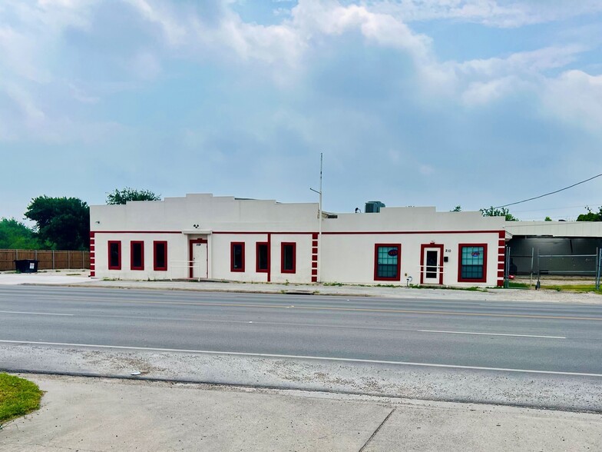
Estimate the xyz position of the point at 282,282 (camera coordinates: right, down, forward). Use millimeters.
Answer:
(-1064, 3328, 28328)

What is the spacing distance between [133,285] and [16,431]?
869 inches

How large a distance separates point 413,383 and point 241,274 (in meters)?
22.6

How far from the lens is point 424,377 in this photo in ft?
24.7

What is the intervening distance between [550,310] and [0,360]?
16069mm

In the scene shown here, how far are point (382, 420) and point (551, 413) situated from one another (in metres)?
2.18

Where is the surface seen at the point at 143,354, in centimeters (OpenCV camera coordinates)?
(-292, 239, 892)

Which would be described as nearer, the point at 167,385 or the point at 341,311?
the point at 167,385

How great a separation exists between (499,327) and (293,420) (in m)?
8.60

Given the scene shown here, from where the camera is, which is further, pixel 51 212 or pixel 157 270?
pixel 51 212

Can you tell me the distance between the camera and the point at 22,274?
36688 mm

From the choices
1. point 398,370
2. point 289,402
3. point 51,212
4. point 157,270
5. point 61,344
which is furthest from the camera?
point 51,212

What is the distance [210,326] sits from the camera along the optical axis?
12.0 metres

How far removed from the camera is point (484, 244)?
84.9 feet

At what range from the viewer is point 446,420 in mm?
5430

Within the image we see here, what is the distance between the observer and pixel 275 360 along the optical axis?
8461 mm

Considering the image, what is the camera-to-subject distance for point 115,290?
23.8 m

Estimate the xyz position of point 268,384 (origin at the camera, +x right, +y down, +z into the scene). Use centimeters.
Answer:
(-48, 234, 708)

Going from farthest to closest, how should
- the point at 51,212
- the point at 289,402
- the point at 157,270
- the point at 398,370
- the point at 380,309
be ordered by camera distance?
the point at 51,212 > the point at 157,270 > the point at 380,309 > the point at 398,370 > the point at 289,402

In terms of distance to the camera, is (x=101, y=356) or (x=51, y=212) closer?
(x=101, y=356)

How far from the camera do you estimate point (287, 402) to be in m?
6.10

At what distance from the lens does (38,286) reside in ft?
87.4

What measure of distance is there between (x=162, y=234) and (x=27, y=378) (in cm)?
2361
